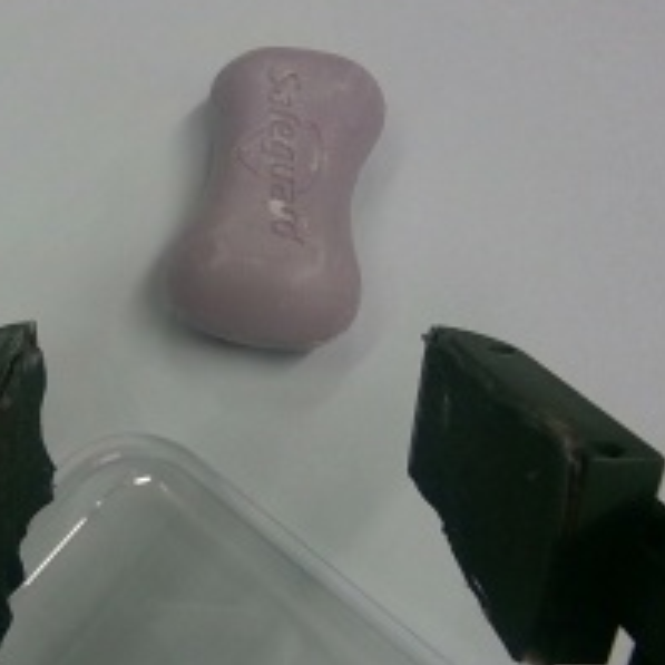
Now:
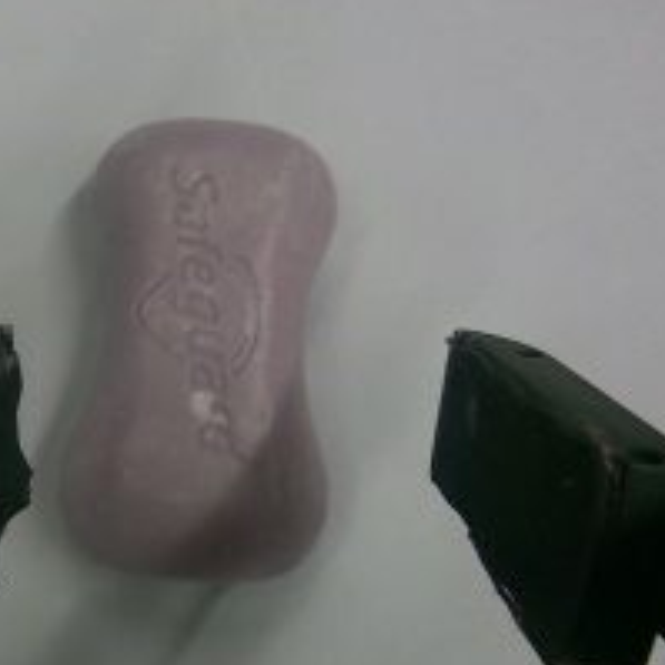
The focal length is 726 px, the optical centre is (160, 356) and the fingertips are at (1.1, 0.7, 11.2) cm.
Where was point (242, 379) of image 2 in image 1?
[305, 196]
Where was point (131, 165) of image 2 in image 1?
[240, 67]
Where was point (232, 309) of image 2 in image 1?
[303, 154]
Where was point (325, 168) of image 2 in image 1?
[378, 87]
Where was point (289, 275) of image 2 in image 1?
[345, 142]
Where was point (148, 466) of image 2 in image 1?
[236, 239]
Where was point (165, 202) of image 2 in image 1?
[262, 86]
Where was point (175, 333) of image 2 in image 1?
[262, 164]
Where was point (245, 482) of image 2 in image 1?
[301, 259]
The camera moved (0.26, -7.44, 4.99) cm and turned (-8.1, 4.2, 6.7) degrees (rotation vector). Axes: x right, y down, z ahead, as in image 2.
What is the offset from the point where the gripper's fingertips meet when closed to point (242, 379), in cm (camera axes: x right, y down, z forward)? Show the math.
Match in image 1: (305, 196)
Lens distortion: small
Without the rotation = (305, 196) rotated by (8.1, -4.2, -6.7) degrees = (229, 73)
Disparity in y = 73 - 379 = -306 px
Pixels from centre = 73 - 356 = -283 px
Depth = (focal length × move down - pixels from centre × move ahead) / disparity = (726 × (-7.44) - (-283) × 4.99) / (-306) = (-5401.44 - (-1412.17)) / (-306) = -3989.27 / (-306) = 13.0 cm
Right of the camera = (x - centre x) × depth / focal length = (242 - 160) × 13.0 / 726 = 1.5 cm
Down from the camera = (y - centre y) × depth / focal length = (379 - 356) × 13.0 / 726 = 0.4 cm
From the fingertips = (right, down, depth) - fingertips = (1.5, 0.4, 13.0) - (1.1, 0.7, 11.2) = (0.4, -0.3, 1.8) cm
If I closed now, would that point be between the fingertips? no
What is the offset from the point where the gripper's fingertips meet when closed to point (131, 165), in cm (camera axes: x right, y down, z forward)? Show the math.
Match in image 1: (240, 67)
Lens distortion: small
Without the rotation = (240, 67) rotated by (8.1, -4.2, -6.7) degrees = (148, -63)
Disparity in y = -63 - 165 = -228 px
Pixels from centre = -63 - 356 = -419 px
Depth = (focal length × move down - pixels from centre × move ahead) / disparity = (726 × (-7.44) - (-419) × 4.99) / (-228) = (-5401.44 - (-2090.81)) / (-228) = -3310.63 / (-228) = 14.5 cm
Right of the camera = (x - centre x) × depth / focal length = (131 - 160) × 14.5 / 726 = -0.6 cm
Down from the camera = (y - centre y) × depth / focal length = (165 - 356) × 14.5 / 726 = -3.8 cm
From the fingertips = (right, down, depth) - fingertips = (-0.6, -3.8, 14.5) - (1.1, 0.7, 11.2) = (-1.7, -4.5, 3.3) cm
If I closed now, would that point be between the fingertips? no
